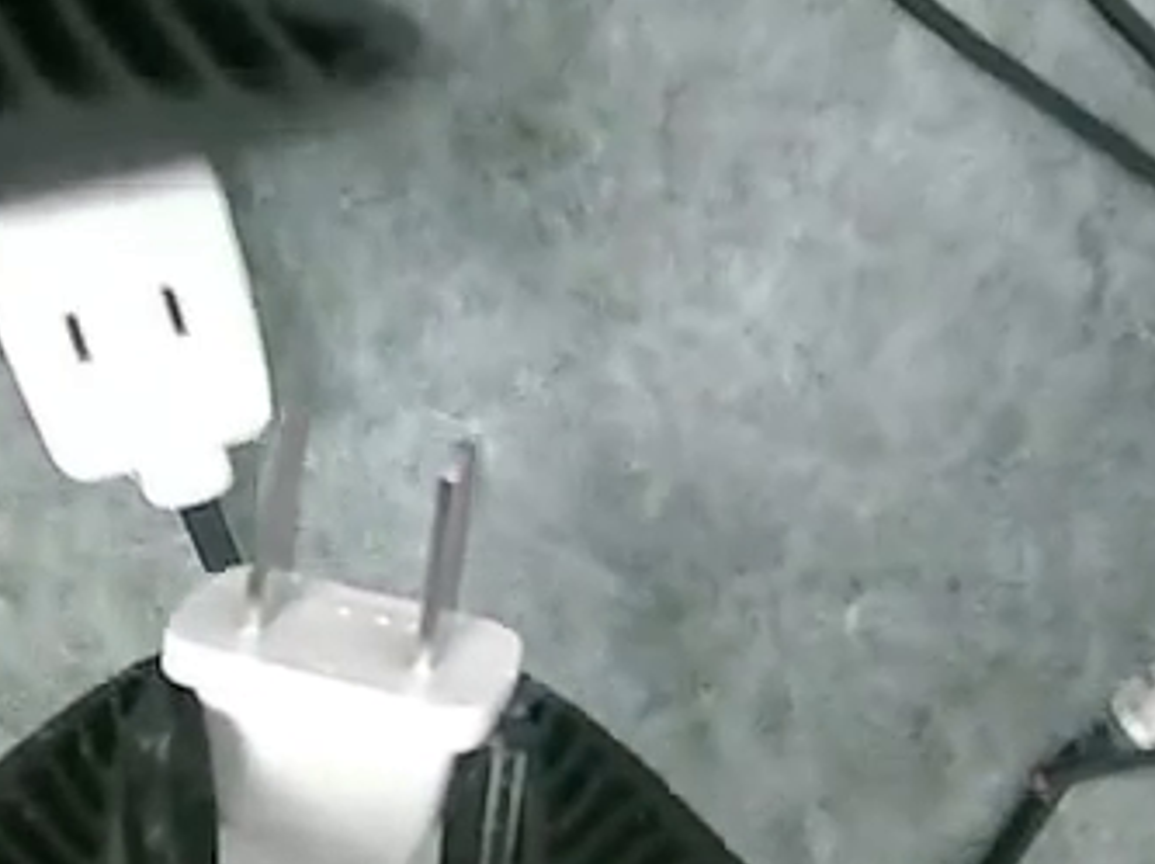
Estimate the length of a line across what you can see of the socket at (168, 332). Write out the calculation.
Physical size ≈ 3.0 cm
Edges: (17, 381), (255, 305)
Size in pixels = √((255 - 17)² + (381 - 305)²) = 250 px
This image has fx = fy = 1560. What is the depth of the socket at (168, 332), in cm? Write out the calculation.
Depth = focal length · physical size / size in pixels = 1560 · 3.0 / 250 = 18.7 cm
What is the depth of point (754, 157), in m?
0.212
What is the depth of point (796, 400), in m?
0.224
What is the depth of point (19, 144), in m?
0.071
